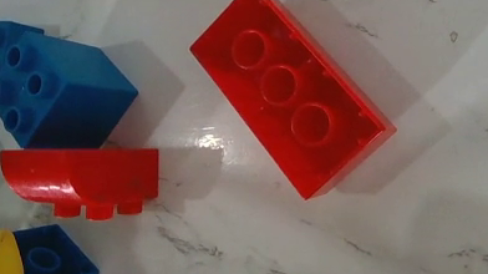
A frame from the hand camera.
[request] What 3D move, in the hand's own frame, puts the fingertips on the red brick at <293, 90>? Use millimeters. Roughly is fine. Answer in a sentence.
[reply] Measured from the fingertips in the gripper frame, the red brick at <293, 90> lies 9 mm to the right, 3 mm up and 66 mm forward.
